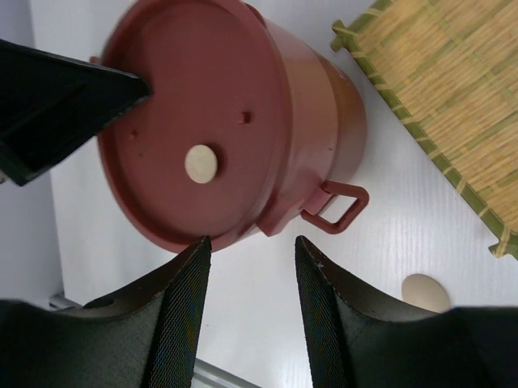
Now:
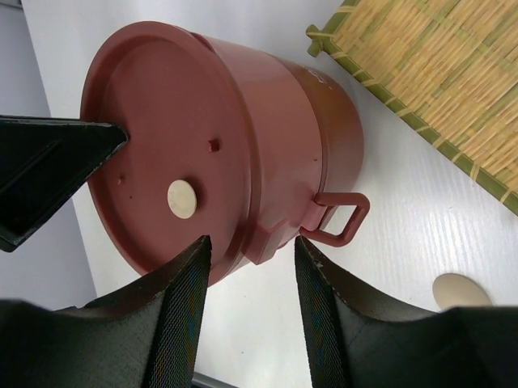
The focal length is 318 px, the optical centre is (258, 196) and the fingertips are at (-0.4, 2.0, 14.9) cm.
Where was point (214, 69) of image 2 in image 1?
[263, 44]
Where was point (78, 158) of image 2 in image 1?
[99, 106]
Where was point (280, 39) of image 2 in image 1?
[303, 27]
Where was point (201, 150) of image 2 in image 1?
[231, 120]
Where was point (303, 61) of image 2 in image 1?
[325, 53]
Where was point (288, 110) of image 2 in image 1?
[318, 97]
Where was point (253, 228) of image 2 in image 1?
[272, 202]
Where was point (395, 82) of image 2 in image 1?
[405, 91]
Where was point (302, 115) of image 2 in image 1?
[327, 104]
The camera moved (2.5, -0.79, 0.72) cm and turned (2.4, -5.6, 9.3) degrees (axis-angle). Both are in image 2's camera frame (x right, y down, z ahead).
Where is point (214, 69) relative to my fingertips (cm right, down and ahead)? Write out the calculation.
In image 1: (263, 44)
Lens distortion: small
With the camera's turn undone = (263, 44) rotated by (-2.4, 5.6, -9.3) degrees = (270, 58)
Shift in x = 270 − 214 = 56 px
Pixels from centre = 270 − 258 = 12 px
Depth = (focal length × move right − pixels from centre × move ahead) ÷ shift = (318 × 2.5 − 12 × 0.72) ÷ 56 = (795 − 8.64) ÷ 56 = 786.36 ÷ 56 = 14.0 cm
Right of the camera = (x − centre x) × depth ÷ focal length = (214 − 258) × 14.0 ÷ 318 = -1.9 cm
Down from the camera = (y − centre y) × depth ÷ focal length = (69 − 196) × 14.0 ÷ 318 = -5.6 cm
Offset = (right, down, depth) − fingertips = (-1.9, -5.6, 14.0) − (-0.4, 2.0, 14.9) = (-1.5, -7.6, -0.9) cm
Between the fingers? no
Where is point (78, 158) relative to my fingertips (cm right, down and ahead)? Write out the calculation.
In image 1: (99, 106)
Lens distortion: small
With the camera's turn undone = (99, 106) rotated by (-2.4, 5.6, -9.3) degrees = (127, 147)
Shift in x = 127 − 78 = 49 px
Pixels from centre = 127 − 258 = -131 px
Depth = (focal length × move right − pixels from centre × move ahead) ÷ shift = (318 × 2.5 − (-131) × 0.72) ÷ 49 = (795 − (-94.32)) ÷ 49 = 889.32 ÷ 49 = 18.1 cm
Right of the camera = (x − centre x) × depth ÷ focal length = (78 − 258) × 18.1 ÷ 318 = -10.2 cm
Down from the camera = (y − centre y) × depth ÷ focal length = (158 − 196) × 18.1 ÷ 318 = -2.2 cm
Offset = (right, down, depth) − fingertips = (-10.2, -2.2, 18.1) − (-0.4, 2.0, 14.9) = (-9.8, -4.2, 3.2) cm
Between the fingers? no
